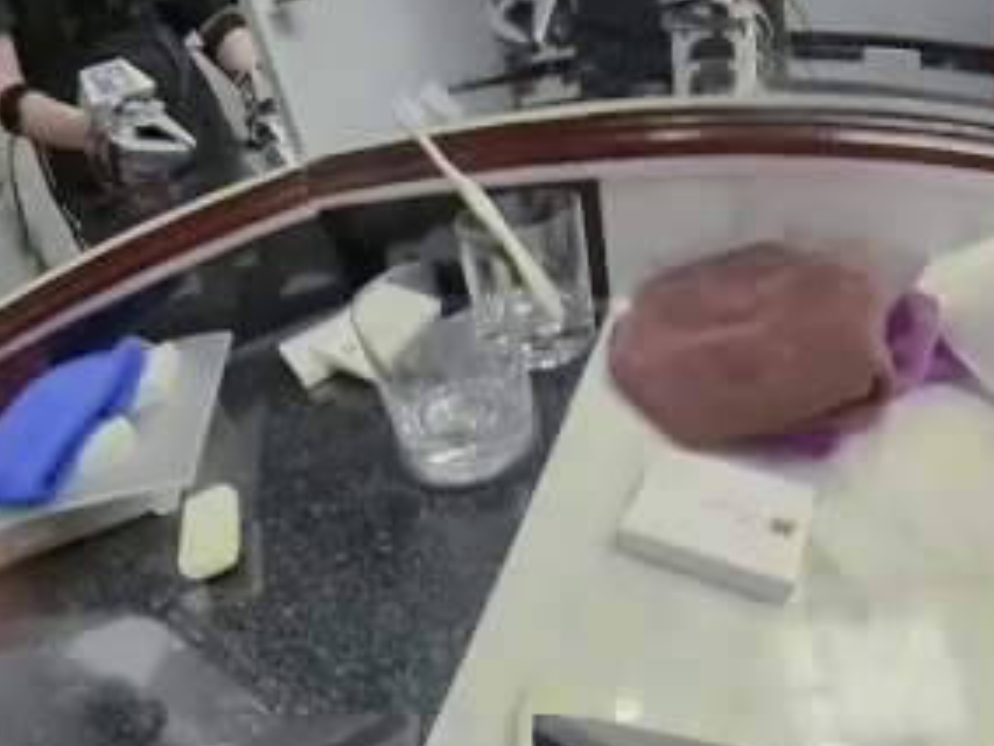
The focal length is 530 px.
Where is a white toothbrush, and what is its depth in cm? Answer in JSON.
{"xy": [411, 113], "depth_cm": 31.3}
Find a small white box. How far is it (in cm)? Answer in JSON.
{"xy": [729, 523], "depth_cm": 20.0}
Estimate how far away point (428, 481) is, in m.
0.278
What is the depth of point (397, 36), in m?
0.901
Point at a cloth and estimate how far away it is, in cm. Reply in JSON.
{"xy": [22, 464], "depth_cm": 25.9}
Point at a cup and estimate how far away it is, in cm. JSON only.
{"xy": [449, 376], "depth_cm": 23.6}
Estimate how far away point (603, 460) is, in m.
0.264
